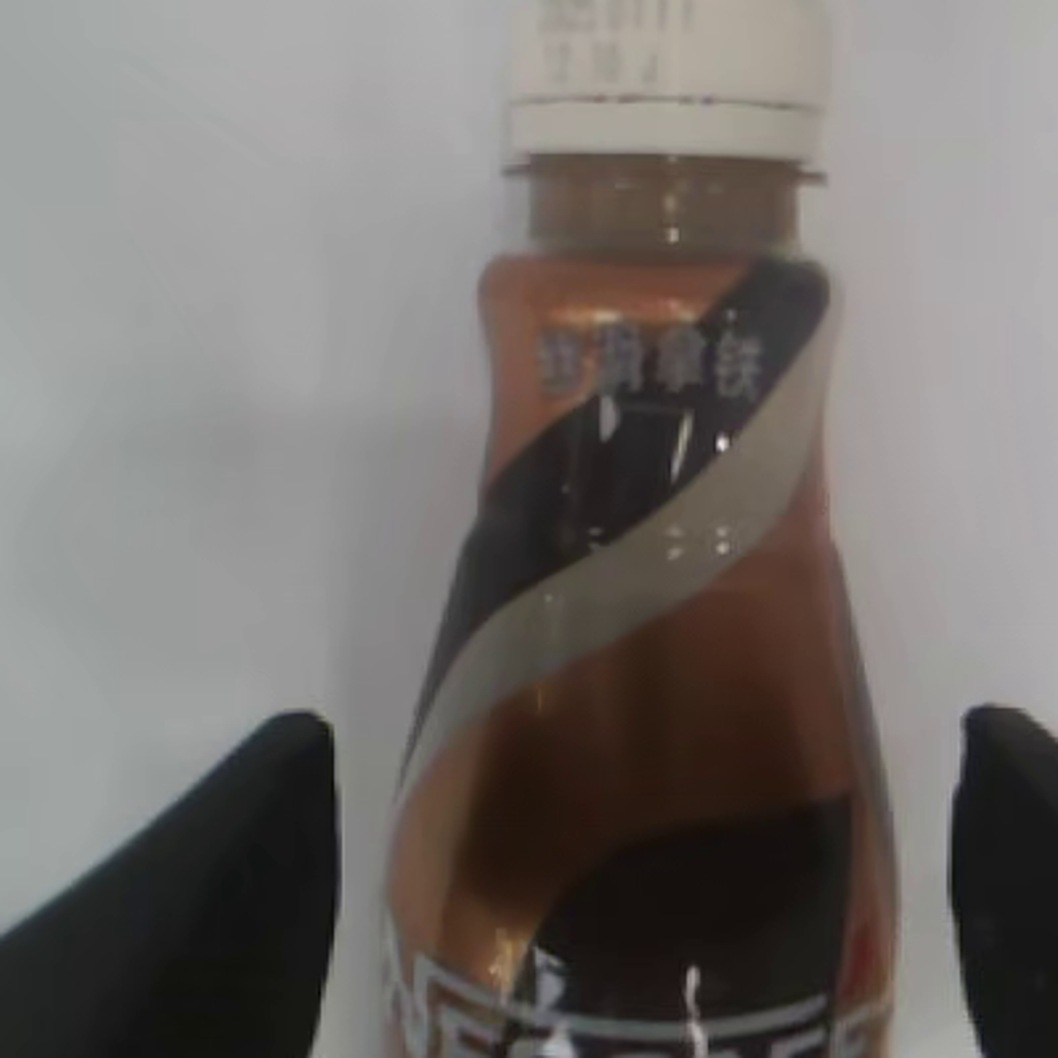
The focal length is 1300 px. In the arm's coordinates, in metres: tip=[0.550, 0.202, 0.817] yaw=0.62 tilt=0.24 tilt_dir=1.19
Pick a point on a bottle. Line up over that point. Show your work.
Bottle: at (637, 934)
Spot straight below the gripper: (644, 795)
Offset right in the picture ≈ -0.001 m
Offset up in the picture ≈ -0.013 m
Picture right, in the arm's axes = (cos(yaw), sin(yaw)) = (cos(0.62), sin(0.62)) = (0.814, 0.581)
Picture up, in the arm's axes = (-sin(yaw), cos(yaw)) = (-0.581, 0.814)
Move = offset right × picture right + offset up × picture up = -0.001 × (0.814, 0.581) + (-0.013) × (-0.581, 0.814) = (0.007, -0.011) m
Target = tip + move = (0.550, 0.202) + (0.007, -0.011) = (0.557, 0.191) m
Length of the move = √(0.007² + (-0.011)²) = 0.013 m
Lined up to begin with (within 0.02 m)? 0.013 < 0.02, so yes
